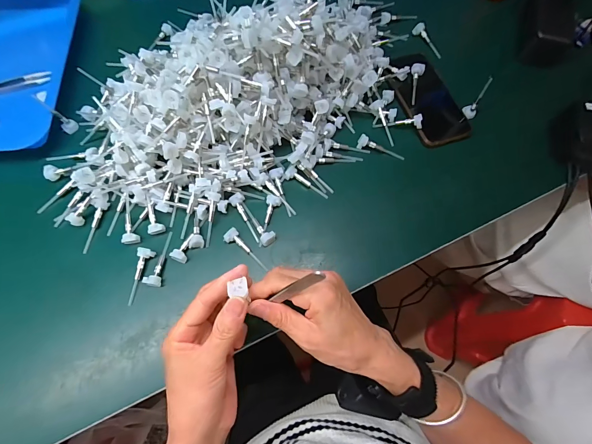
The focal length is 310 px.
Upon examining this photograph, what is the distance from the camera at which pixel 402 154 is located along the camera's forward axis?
0.427 meters

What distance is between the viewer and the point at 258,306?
0.868 ft

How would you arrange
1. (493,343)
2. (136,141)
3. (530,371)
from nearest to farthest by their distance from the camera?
(136,141) < (530,371) < (493,343)

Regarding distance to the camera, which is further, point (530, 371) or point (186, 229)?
point (530, 371)

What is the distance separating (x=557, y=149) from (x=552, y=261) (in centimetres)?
28.1

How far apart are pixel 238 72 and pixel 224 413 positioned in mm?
352

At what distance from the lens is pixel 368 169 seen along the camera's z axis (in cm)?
42.2

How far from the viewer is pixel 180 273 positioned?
36.2 cm

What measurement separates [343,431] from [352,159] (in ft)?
1.105

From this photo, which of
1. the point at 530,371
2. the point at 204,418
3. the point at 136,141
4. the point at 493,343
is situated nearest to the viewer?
the point at 204,418

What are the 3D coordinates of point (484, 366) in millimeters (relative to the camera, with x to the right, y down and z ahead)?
(436, 335, 710)

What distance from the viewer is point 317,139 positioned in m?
0.409

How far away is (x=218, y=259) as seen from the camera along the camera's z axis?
1.219 feet

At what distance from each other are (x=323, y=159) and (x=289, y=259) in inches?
5.65

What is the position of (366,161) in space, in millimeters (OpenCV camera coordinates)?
(97, -84, 421)

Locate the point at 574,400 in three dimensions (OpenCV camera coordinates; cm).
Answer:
(46.1, 29.5, 50.9)

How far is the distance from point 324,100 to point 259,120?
9.1 cm

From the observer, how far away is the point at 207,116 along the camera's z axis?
0.361 m

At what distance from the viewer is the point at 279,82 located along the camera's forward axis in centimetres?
38.5

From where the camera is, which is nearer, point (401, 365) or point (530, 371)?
point (401, 365)

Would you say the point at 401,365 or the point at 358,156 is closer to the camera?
the point at 401,365

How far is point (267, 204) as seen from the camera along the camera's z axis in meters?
0.386

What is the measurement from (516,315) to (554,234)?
27.7 cm
